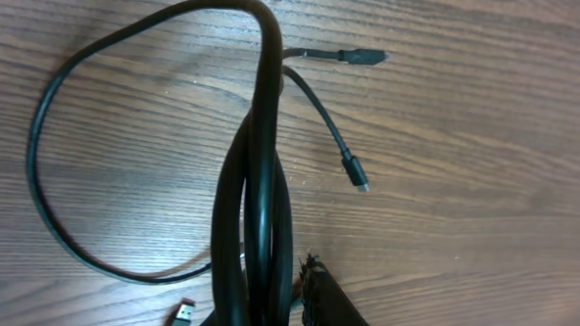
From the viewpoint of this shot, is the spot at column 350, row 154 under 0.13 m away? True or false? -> False
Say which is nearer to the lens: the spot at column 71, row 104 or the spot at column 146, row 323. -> spot at column 71, row 104
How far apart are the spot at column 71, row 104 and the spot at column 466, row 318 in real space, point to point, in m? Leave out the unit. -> 0.500
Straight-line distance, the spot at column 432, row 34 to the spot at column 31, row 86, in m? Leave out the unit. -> 0.281
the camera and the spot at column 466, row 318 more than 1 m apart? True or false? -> False
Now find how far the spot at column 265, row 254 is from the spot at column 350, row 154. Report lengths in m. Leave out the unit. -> 0.206
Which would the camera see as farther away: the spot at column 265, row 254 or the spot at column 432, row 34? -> spot at column 432, row 34
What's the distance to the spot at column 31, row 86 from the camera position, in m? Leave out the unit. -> 0.183
